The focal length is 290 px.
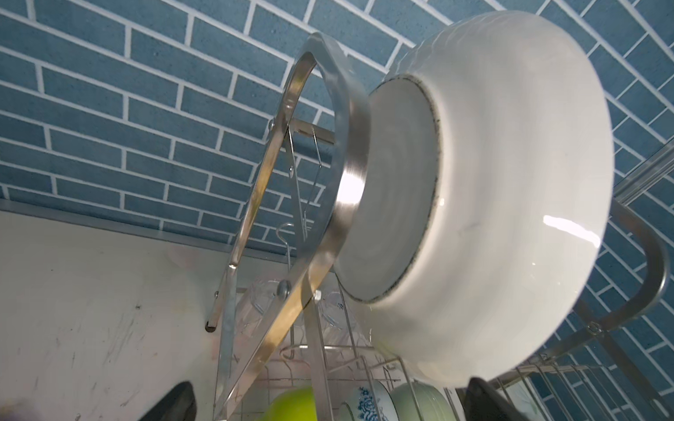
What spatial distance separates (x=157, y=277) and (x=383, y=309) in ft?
1.436

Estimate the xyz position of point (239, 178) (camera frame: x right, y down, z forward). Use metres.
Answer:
(-0.167, -0.049, 0.500)

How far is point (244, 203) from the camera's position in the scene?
536 mm

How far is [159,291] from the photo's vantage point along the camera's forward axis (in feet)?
1.456

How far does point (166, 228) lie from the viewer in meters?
0.542

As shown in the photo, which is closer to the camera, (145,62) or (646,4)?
(145,62)

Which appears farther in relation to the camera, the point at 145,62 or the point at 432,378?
the point at 145,62

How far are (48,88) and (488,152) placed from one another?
508 mm

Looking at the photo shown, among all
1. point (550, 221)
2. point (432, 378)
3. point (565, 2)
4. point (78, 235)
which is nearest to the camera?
point (550, 221)

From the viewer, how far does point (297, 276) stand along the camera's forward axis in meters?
0.140

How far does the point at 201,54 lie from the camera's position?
1.230 feet

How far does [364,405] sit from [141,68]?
46.7 cm

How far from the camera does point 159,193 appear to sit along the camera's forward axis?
0.492 m

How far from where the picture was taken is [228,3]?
34.7cm

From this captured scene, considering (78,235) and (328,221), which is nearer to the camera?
(328,221)

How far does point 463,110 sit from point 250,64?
1.121 feet

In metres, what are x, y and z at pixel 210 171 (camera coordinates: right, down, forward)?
(-0.209, -0.058, 0.481)

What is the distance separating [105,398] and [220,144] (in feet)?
1.107

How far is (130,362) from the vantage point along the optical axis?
365 mm

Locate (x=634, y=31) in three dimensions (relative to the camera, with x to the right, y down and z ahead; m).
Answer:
(0.438, -0.247, 0.462)

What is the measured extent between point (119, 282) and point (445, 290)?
48.0 cm

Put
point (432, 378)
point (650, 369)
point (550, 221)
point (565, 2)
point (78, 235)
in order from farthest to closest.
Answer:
point (650, 369) > point (78, 235) > point (565, 2) > point (432, 378) > point (550, 221)

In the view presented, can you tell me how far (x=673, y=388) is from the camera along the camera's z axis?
56.2 cm
